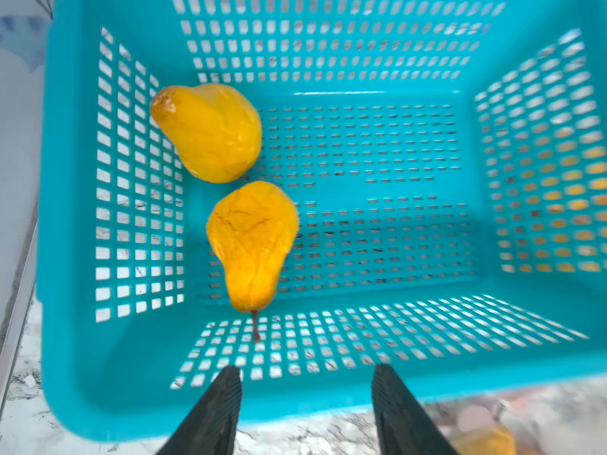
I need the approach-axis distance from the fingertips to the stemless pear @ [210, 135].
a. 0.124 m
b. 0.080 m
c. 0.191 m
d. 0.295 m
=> a.
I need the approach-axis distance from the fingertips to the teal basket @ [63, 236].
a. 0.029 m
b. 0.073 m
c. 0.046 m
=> c.
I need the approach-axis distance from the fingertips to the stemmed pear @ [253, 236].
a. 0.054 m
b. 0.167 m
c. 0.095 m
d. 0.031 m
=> c.
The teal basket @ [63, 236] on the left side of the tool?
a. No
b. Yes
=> b.
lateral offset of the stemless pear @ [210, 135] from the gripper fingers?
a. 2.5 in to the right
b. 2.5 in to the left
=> b.
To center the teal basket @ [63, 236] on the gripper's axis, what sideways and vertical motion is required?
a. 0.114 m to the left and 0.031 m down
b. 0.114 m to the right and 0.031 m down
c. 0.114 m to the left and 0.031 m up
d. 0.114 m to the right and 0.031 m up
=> c.
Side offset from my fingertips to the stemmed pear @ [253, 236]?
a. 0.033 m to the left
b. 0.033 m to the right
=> a.
